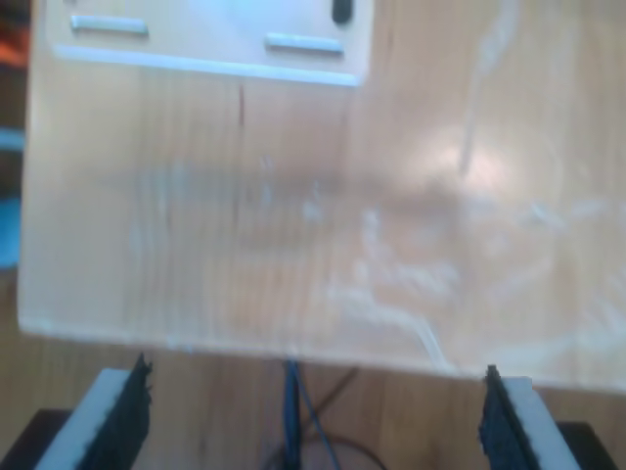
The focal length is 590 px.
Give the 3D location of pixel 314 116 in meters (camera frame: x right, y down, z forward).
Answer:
(-0.002, -0.047, 0.240)

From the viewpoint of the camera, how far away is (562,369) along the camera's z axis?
25.1 cm

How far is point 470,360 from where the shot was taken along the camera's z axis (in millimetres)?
251

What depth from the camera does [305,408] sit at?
0.98 metres

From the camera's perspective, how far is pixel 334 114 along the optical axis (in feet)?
0.79

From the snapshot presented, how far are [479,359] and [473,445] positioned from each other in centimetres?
80.3

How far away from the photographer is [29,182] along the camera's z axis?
0.798 feet

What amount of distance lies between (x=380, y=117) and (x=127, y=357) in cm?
88.1

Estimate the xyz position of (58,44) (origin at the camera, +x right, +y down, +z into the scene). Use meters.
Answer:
(-0.103, -0.074, 0.236)

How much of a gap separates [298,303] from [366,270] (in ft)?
0.10

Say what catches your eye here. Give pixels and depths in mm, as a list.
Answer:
- pale wooden board [293, 215]: 244 mm

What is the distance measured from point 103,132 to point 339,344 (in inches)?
5.09

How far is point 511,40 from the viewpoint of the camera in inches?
9.40

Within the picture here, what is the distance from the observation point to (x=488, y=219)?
245 millimetres

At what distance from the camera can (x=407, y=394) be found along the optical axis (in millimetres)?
969

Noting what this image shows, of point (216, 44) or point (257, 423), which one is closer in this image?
point (216, 44)

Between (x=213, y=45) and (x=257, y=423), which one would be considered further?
(x=257, y=423)
